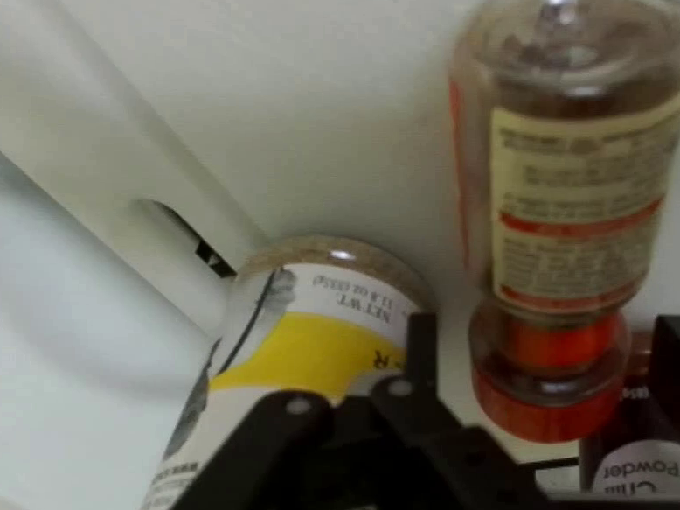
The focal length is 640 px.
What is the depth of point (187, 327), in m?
0.261
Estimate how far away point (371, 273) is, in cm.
17.7
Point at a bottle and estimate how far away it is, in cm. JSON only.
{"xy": [574, 58], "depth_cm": 10.9}
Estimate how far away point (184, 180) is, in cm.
18.1
